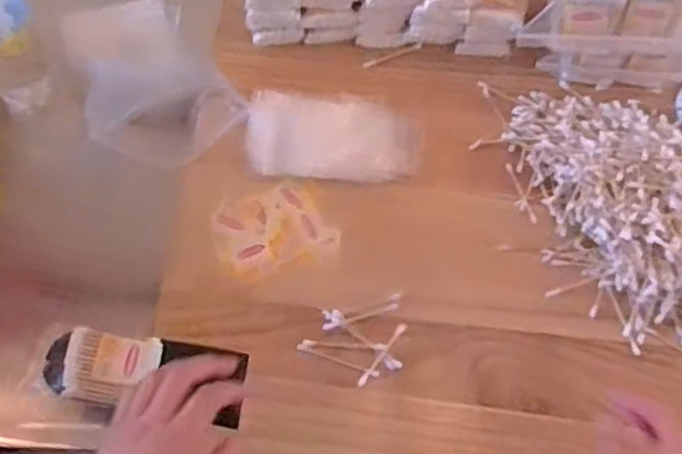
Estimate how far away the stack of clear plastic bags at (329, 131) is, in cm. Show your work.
Edges: (244, 131), (415, 146)
True span ≈ 17.3 cm
Span in pixels = sqrt((415 - 244)^2 + (146 - 131)^2) = 172 px
Focal length ≈ 740 px
Distance from the camera = focal length * true span / span in pixels = 740 * 17.3 / 172 = 74.4 cm
